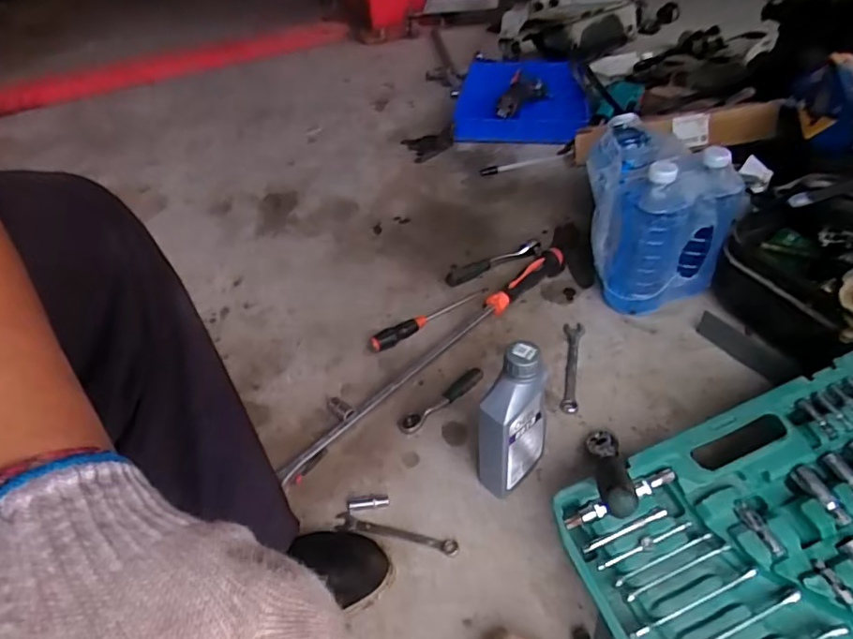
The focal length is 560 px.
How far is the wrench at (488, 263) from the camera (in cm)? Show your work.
Edges: (445, 281), (539, 243)
True span across the view ≈ 19.4 cm
Span in pixels = √((539 - 445)² + (281 - 243)²) = 101 px
Depth = focal length × true span / span in pixels = 560 × 19.4 / 101 = 107.6 cm
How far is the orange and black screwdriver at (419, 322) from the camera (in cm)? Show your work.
Edges: (369, 347), (485, 289)
True span across the view ≈ 22.1 cm
Span in pixels = √((485 - 369)² + (347 - 289)²) = 130 px
Depth = focal length × true span / span in pixels = 560 × 22.1 / 130 = 95.2 cm
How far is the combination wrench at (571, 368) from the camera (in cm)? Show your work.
Edges: (576, 323), (571, 414)
True span across the view ≈ 14.3 cm
Span in pixels = √((576 - 571)² + (414 - 323)²) = 91 px
Depth = focal length × true span / span in pixels = 560 × 14.3 / 91 = 88.0 cm
